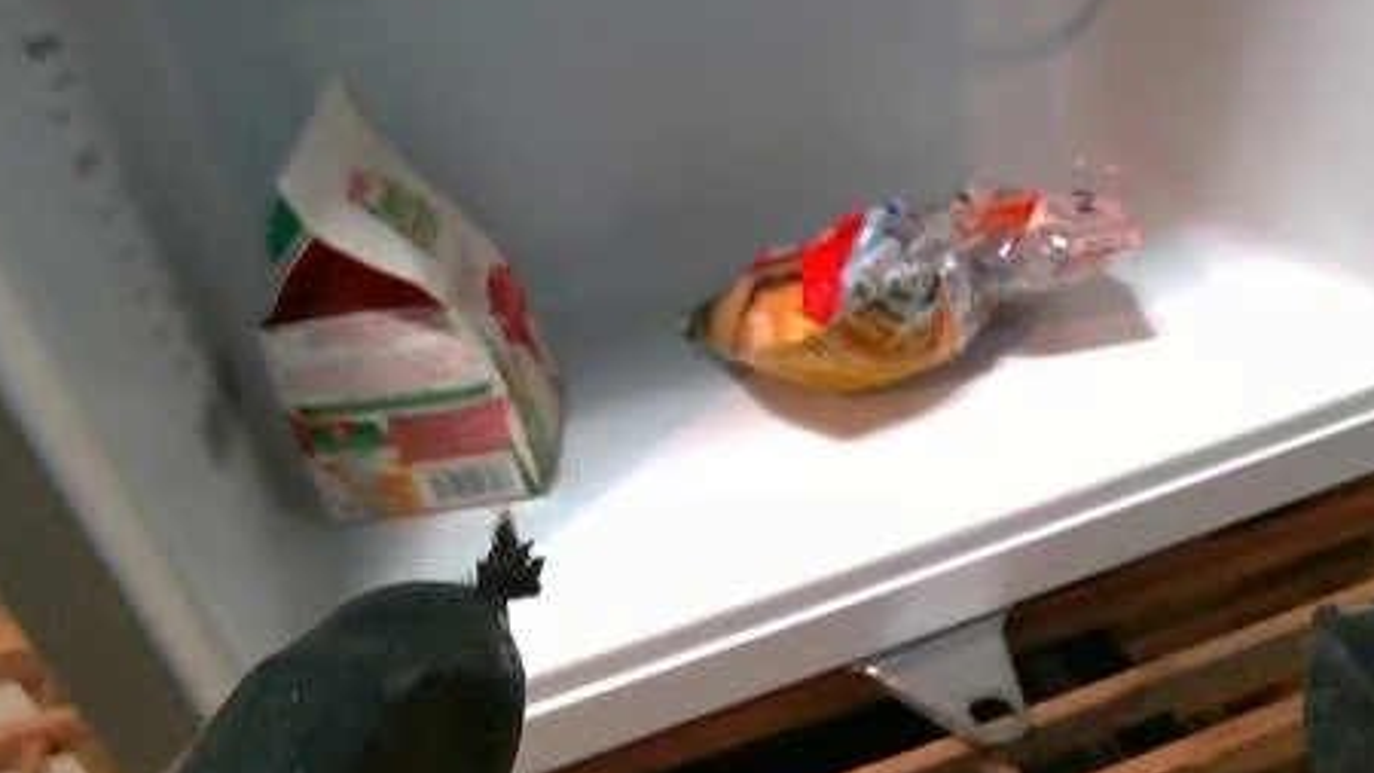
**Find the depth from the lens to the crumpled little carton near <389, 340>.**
34.3 centimetres

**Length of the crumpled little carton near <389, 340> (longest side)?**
12.2 centimetres

